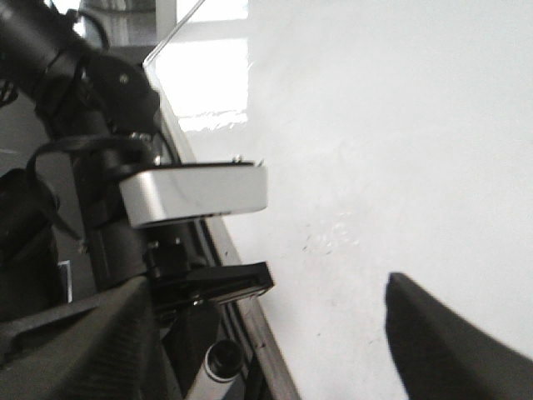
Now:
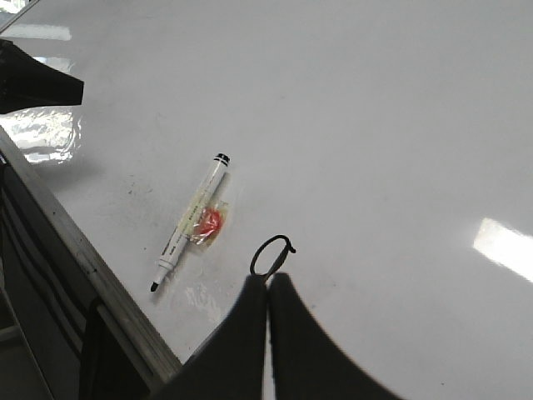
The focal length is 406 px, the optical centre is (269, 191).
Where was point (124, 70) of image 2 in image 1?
[303, 83]
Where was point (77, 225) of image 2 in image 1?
hidden
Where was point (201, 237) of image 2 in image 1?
hidden
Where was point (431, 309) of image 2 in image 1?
out of view
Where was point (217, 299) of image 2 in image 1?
out of view
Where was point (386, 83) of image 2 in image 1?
out of view
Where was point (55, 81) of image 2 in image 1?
moved
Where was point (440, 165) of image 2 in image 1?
out of view
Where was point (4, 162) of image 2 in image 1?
hidden
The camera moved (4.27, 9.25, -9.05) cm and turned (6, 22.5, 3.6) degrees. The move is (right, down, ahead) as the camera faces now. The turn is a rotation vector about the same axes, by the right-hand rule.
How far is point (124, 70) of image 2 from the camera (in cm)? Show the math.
Match in image 1: (303, 83)
Lens distortion: small
Without the rotation = (303, 83) rotated by (-6, -22.5, -3.6) degrees = (134, 127)
Disparity in y = 127 - 70 = 57 px
Pixels from centre = 127 - 191 = -64 px
Depth = (focal length × move down - pixels from centre × move ahead) / disparity = (406 × 9.25 - (-64) × (-9.05)) / 57 = (3755.5 - 579.2) / 57 = 3176.3 / 57 = 55.7 cm
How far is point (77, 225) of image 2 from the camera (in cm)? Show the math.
Match in image 1: hidden, so can't triangulate
Estimated depth ≈ 44.1 cm
